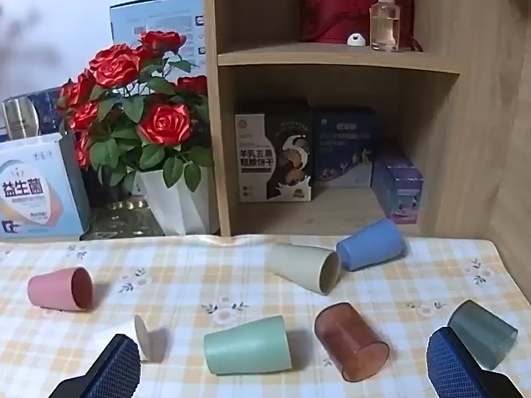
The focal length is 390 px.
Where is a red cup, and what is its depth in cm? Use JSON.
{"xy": [67, 290], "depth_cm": 54.3}
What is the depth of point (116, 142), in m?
0.576
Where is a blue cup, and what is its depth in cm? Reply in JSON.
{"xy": [378, 242], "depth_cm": 66.4}
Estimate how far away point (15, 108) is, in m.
0.763
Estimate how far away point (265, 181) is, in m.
0.910
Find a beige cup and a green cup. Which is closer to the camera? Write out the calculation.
Beige cup: pixel (315, 267), depth ≈ 59.4 cm
Green cup: pixel (256, 347), depth ≈ 46.1 cm
Compare the depths: 46.1 < 59.4
Closer to the camera: green cup
